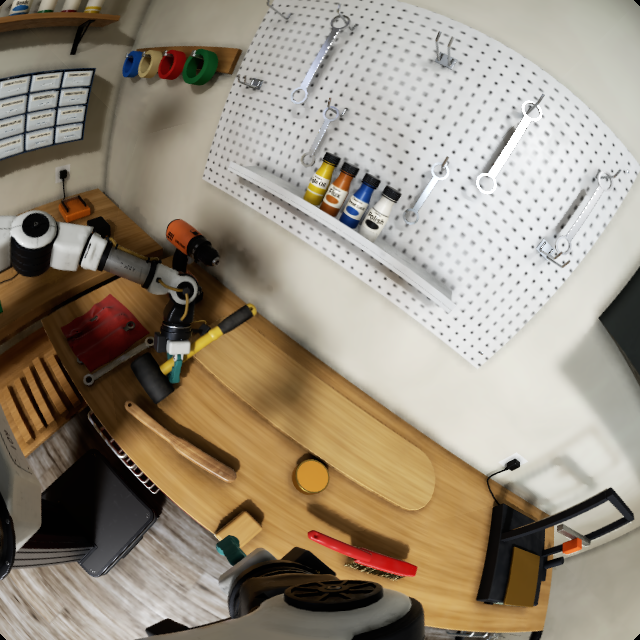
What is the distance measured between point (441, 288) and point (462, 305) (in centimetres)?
7.4

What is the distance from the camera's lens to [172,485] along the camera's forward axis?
0.40m

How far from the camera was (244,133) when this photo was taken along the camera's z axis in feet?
1.78

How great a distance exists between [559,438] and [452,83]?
0.96 m

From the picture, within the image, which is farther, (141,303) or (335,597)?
(141,303)

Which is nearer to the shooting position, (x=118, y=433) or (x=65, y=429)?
(x=118, y=433)

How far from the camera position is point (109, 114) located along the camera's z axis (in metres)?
0.70

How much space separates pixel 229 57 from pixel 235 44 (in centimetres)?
5.4

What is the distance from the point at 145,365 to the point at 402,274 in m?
0.53

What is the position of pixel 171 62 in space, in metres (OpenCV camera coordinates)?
(-0.475, -0.823, 0.483)

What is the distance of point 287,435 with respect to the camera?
1.898ft

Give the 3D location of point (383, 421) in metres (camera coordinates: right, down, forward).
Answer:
(0.184, 0.294, 0.730)

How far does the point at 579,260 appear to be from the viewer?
1.146 feet

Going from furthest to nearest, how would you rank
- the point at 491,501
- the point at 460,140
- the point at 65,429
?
the point at 65,429 > the point at 491,501 > the point at 460,140

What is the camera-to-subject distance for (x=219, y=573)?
2.613 feet

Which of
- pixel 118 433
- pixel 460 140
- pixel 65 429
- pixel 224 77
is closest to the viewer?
pixel 460 140

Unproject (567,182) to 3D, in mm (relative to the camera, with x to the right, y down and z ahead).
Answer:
(458, -254, 302)

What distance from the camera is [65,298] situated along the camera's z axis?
1.781 ft

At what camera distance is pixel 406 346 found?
65.2cm

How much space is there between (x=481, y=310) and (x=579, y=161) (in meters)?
0.39

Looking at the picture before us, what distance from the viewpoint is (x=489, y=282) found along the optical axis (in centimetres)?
47.0

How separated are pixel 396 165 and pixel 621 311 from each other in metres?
0.57

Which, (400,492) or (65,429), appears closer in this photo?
(400,492)
